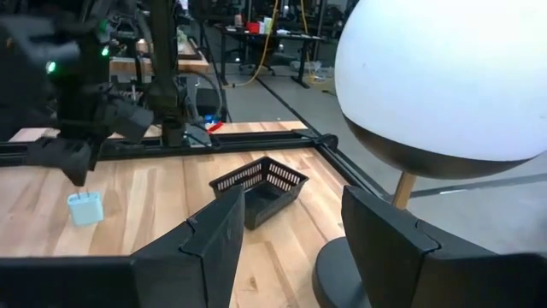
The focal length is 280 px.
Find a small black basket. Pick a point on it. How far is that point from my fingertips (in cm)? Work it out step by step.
Where the fingertips would meet: at (299, 199), depth ≈ 10.9 cm
Small black basket: at (272, 183), depth ≈ 58.0 cm
Ahead = object depth − fingertip depth = 58.0 − 10.9 = 47.1 cm
Right of the fingertips ≈ -1.1 cm
Down from the fingertips ≈ 4.6 cm
Total distance = √(ahead² + right² + down²) = √(47.1² + (-1.1)² + 4.6²) = 47.3 cm
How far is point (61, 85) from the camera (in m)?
0.319
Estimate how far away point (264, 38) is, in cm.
462.1
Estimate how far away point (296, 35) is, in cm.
456.9
